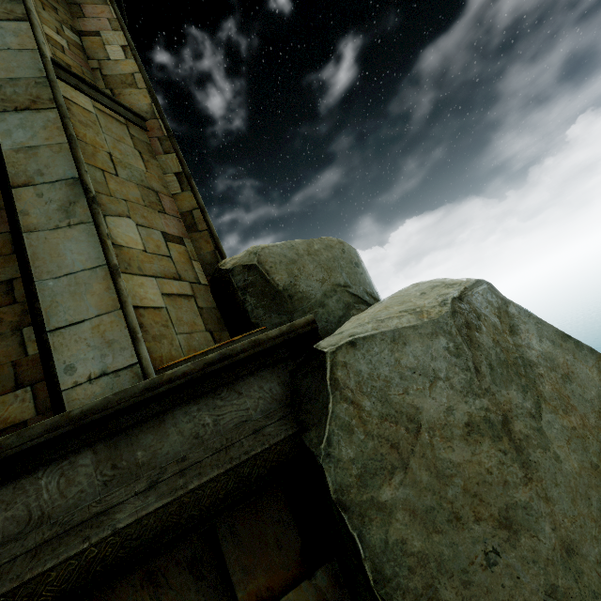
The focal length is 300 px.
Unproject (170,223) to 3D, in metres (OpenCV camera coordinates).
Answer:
(-1.99, -1.17, 4.61)

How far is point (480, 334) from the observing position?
2.83m

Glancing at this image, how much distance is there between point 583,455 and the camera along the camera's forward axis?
8.39 ft

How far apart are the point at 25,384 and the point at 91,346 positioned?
925mm

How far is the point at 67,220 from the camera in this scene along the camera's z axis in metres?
3.19

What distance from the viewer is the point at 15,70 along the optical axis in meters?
3.73

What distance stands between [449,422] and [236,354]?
1.93 metres

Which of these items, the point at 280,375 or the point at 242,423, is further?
the point at 280,375

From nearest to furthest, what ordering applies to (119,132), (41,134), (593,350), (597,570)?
(597,570), (593,350), (41,134), (119,132)

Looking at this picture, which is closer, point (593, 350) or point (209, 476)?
point (209, 476)

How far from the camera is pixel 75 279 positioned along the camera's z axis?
2.99 metres

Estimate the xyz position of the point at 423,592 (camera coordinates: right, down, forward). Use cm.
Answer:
(86, 204, 210)

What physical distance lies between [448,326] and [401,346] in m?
0.49

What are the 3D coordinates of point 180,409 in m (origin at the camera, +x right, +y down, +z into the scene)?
(-1.08, 0.99, 2.71)

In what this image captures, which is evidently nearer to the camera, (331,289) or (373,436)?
(373,436)

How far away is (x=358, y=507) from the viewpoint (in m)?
2.26

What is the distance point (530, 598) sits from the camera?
2.10 metres

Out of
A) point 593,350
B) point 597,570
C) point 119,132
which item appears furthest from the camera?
point 119,132

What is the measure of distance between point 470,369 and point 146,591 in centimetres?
302

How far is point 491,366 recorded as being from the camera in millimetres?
2701

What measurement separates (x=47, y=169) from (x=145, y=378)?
2.64 metres

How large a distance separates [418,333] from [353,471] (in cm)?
125

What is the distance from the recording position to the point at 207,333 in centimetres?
404
